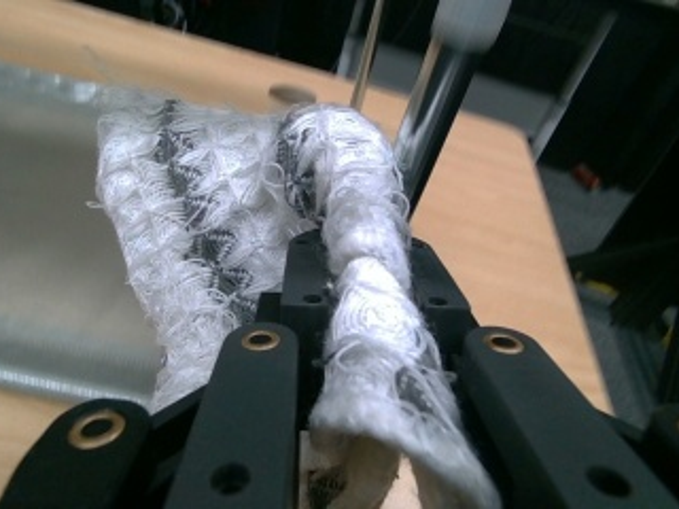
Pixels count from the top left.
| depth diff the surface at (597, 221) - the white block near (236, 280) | not in the image |
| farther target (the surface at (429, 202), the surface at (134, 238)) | the surface at (429, 202) |
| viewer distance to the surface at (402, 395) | 6.8cm |
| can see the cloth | yes |
